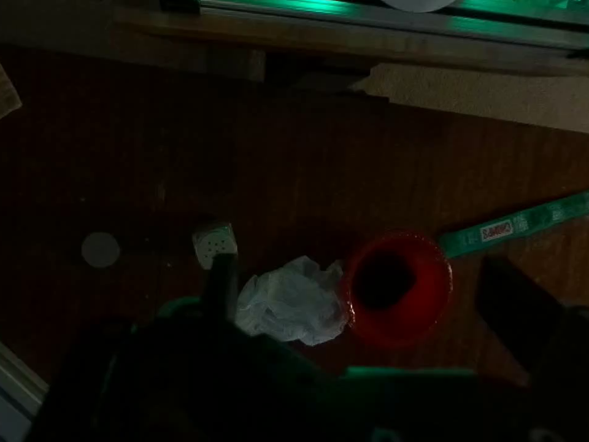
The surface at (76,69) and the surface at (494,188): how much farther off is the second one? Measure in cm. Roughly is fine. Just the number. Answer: 13
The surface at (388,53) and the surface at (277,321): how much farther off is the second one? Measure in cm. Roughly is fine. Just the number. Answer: 15
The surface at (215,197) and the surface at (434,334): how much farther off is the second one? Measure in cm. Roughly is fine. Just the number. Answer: 9
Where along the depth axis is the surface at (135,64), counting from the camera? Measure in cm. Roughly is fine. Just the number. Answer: 51
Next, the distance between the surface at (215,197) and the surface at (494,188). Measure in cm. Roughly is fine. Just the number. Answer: 38
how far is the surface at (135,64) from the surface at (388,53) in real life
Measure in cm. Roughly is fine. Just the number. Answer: 28
